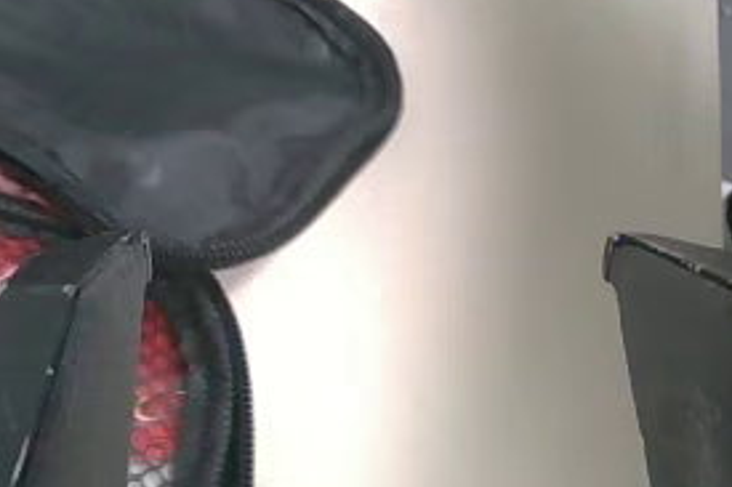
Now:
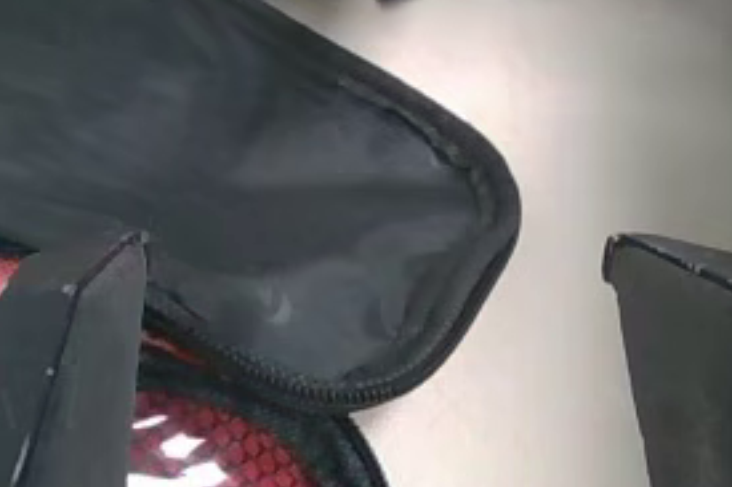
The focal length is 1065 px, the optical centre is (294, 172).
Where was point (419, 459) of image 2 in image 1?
[275, 316]
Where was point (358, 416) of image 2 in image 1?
[219, 274]
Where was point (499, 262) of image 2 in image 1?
[372, 147]
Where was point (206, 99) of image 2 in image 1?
out of view
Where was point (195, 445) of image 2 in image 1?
hidden
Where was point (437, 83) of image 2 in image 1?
out of view
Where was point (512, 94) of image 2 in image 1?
out of view
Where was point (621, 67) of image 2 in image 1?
out of view
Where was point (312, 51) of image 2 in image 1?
out of view
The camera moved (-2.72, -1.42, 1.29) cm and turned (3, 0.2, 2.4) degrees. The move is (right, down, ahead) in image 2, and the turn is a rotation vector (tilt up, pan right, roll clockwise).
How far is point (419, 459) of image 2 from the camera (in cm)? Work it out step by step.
In image 1: (275, 316)
Lens distortion: small
Without the rotation = (275, 316) rotated by (-3, -0.2, -2.4) degrees = (278, 374)
Parallax in x = 278 - 419 = -141 px
Pixels from centre = 278 - 294 = -16 px
Depth = (focal length × move right - pixels from centre × move ahead) / parallax = (1065 × (-2.72) - (-16) × 1.29) / (-141) = (-2896.8 - (-20.64)) / (-141) = -2876.16 / (-141) = 20.4 cm
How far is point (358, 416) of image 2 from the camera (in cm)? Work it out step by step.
In image 1: (219, 274)
Lens distortion: small
Without the rotation = (219, 274) rotated by (-3, -0.2, -2.4) degrees = (220, 334)
Parallax in x = 220 - 358 = -138 px
Pixels from centre = 220 - 294 = -74 px
Depth = (focal length × move right - pixels from centre × move ahead) / parallax = (1065 × (-2.72) - (-74) × 1.29) / (-138) = (-2896.8 - (-95.46)) / (-138) = -2801.34 / (-138) = 20.3 cm
